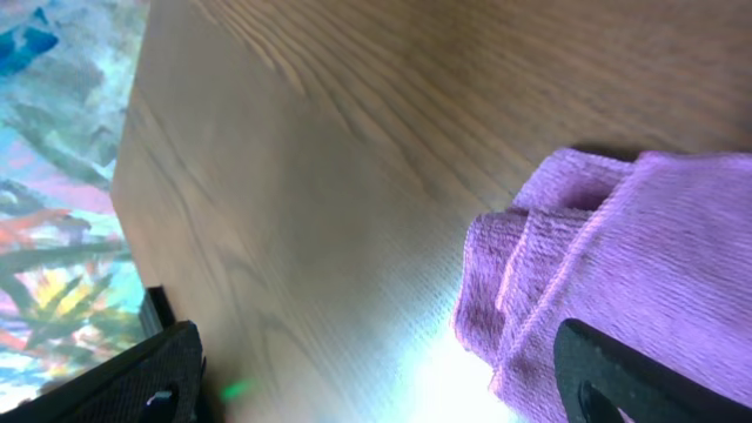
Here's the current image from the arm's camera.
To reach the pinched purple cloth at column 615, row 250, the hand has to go right.
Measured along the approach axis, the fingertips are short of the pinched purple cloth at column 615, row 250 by 5 centimetres.
